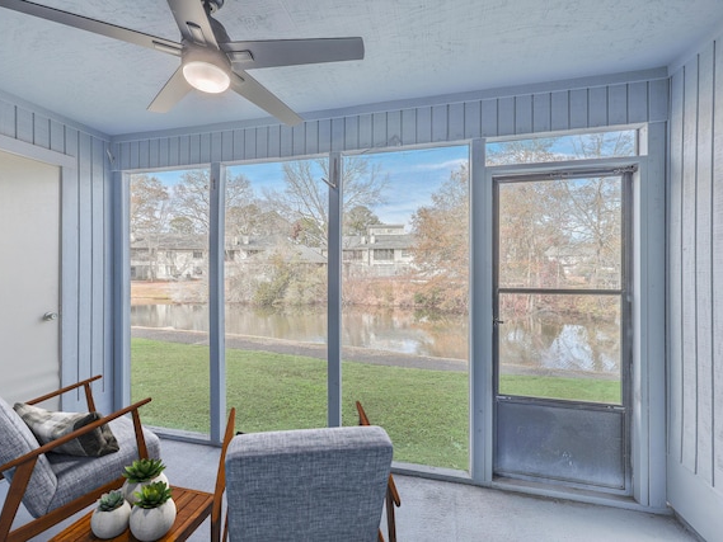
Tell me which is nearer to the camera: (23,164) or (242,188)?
(23,164)

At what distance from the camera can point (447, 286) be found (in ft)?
11.2

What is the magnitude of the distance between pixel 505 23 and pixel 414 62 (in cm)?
51

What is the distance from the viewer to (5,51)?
196 cm

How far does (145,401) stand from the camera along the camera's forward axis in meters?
2.03

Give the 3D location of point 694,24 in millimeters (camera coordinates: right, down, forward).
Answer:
(1594, -1183, 1823)

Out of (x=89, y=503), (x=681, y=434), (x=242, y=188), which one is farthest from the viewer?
(x=242, y=188)

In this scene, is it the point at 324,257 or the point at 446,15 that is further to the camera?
the point at 324,257

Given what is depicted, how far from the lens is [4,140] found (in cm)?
243

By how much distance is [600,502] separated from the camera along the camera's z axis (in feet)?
7.46

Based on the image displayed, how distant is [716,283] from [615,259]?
530 mm

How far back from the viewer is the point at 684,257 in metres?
2.09

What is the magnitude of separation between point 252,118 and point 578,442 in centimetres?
323

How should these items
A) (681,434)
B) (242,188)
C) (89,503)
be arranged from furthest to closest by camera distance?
(242,188) > (681,434) > (89,503)

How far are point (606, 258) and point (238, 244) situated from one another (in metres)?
3.21

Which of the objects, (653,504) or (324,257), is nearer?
(653,504)

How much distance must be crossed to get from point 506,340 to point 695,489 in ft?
3.80

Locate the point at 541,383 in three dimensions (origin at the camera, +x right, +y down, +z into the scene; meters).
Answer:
(1.18, 0.74, 2.46)

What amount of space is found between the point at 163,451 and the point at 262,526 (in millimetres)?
2104

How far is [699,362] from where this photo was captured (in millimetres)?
1986

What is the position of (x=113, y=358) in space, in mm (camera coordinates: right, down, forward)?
(-2210, 781, 3203)

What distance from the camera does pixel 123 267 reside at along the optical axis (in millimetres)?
3220

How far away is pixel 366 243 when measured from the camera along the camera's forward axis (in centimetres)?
354
